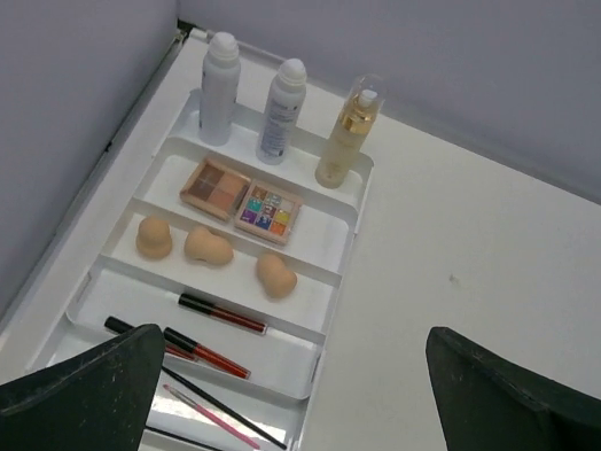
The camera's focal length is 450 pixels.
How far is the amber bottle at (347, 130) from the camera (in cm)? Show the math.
True size ≈ 4.2 cm
Edge pixels: (335, 124), (365, 139)
Size in pixels = sqrt((365 - 335)^2 + (139 - 124)^2) = 34 px
Distance from the camera = focal length * true size / size in pixels = 450 * 4.2 / 34 = 55.6 cm
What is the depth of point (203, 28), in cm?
72.2
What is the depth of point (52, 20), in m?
0.417
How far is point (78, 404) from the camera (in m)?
0.096
